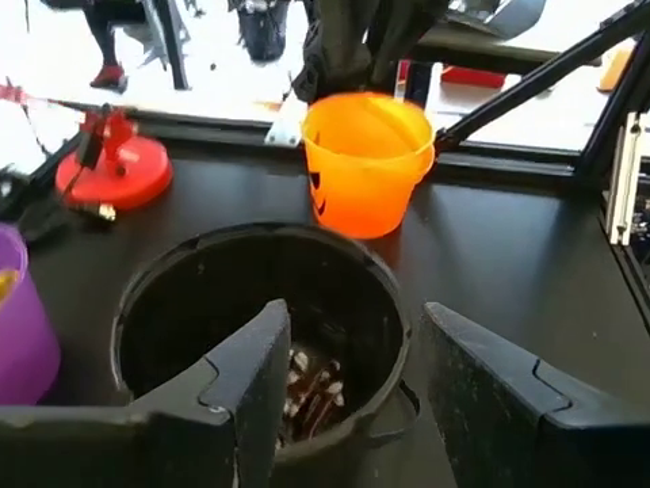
Question: Work out whether the point at x=73, y=237 or the black bowl seen at x=218, y=288 is the more distant one.
Answer: From the camera's viewpoint, the farther of the point at x=73, y=237 and the black bowl seen at x=218, y=288 is the point at x=73, y=237.

Question: Estimate the camera's range to the point at x=322, y=445.
Answer: The depth of the point at x=322, y=445 is 206 millimeters.

Question: What's the 3D distance the black bowl seen at x=218, y=288 to the point at x=322, y=445?
Answer: The real-world distance between the black bowl seen at x=218, y=288 and the point at x=322, y=445 is approximately 164 millimeters.

